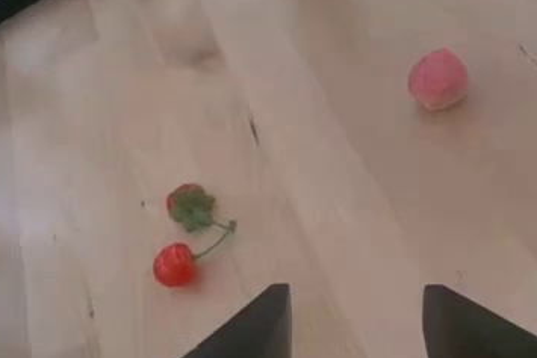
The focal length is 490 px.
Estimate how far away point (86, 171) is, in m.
0.357
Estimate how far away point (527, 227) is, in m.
0.242
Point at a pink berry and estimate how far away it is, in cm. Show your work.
Pixel: (437, 74)
Edge pixels: (419, 101), (460, 60)
Size in pixels = sqrt((460 - 419)**2 + (101 - 60)**2) = 58 px
Actual size ~ 3.0 cm
Distance from the camera = focal length * actual size / size in pixels = 490 * 3.0 / 58 = 25.3 cm
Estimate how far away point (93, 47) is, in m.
0.421
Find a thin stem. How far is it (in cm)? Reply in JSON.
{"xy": [229, 228], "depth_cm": 29.6}
